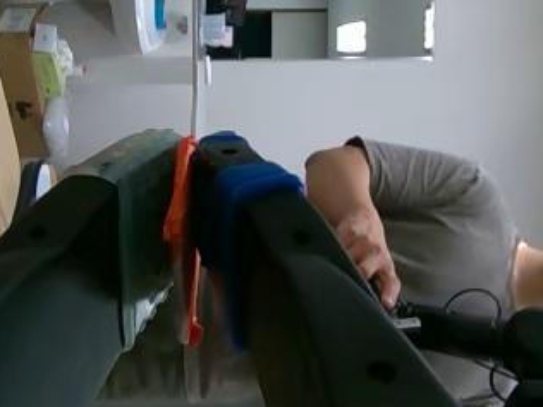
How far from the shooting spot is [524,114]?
8.492ft

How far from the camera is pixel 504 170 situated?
263.8cm

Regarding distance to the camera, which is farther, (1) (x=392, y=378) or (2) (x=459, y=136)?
(2) (x=459, y=136)

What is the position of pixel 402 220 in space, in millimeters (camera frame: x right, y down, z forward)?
(211, 26, 1098)

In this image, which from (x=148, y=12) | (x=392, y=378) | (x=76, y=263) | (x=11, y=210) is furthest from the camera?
(x=148, y=12)

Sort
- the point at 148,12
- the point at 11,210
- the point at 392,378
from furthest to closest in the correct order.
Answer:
the point at 148,12 → the point at 11,210 → the point at 392,378

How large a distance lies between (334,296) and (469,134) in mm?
2646

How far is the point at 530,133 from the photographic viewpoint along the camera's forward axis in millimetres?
2606

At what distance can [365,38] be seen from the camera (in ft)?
8.584

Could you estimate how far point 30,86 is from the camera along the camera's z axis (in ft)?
6.771

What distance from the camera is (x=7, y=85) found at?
6.692ft

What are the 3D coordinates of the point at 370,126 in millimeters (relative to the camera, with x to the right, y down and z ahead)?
(376, -299, 2573)

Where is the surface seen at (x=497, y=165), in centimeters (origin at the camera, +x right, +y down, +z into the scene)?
(87.6, -15.0, 263.2)

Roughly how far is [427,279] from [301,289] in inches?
41.14

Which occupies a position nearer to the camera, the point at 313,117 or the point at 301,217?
the point at 301,217

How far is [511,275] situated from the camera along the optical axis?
1118 millimetres

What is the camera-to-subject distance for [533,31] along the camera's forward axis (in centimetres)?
251.5

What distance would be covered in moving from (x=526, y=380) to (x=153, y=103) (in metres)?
1.729

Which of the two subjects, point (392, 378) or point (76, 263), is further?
point (76, 263)

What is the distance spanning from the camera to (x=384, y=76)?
2.533 meters

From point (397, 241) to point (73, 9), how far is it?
64.63 inches

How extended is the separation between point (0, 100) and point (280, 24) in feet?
6.965

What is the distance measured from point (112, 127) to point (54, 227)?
94.44 inches
